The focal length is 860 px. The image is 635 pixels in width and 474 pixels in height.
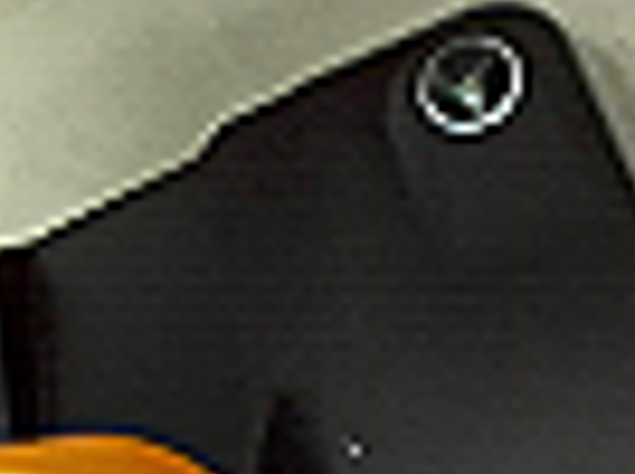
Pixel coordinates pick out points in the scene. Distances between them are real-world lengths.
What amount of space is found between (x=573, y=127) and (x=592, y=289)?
8.5 cm

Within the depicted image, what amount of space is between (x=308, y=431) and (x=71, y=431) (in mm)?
209

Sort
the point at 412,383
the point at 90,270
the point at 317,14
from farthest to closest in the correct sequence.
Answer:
the point at 317,14
the point at 90,270
the point at 412,383

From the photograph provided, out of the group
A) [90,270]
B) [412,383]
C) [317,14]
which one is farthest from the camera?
[317,14]

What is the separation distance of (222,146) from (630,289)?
0.25 m

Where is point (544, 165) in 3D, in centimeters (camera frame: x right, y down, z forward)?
(11.4, -3.6, 47.0)

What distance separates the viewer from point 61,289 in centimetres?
64.0

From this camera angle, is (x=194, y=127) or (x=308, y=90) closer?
(x=308, y=90)

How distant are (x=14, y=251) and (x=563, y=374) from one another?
0.42 metres

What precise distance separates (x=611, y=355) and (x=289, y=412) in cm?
16.4

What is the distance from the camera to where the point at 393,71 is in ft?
1.70

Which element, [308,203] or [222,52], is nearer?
[308,203]

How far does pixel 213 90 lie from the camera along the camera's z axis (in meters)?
0.89

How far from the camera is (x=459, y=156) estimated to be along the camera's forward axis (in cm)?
48.8

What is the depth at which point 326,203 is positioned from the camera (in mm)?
511

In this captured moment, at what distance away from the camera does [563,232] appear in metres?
0.46

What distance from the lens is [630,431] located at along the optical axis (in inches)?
16.50

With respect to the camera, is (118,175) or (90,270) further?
(118,175)

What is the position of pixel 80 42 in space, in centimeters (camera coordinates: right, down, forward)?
(-27.1, -22.4, 96.5)

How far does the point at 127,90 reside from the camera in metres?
0.93

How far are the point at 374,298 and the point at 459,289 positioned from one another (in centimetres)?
4.5

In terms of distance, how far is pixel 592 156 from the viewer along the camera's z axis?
0.46 metres

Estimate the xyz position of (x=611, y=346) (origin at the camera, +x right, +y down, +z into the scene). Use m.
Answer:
(0.136, 0.053, 0.434)
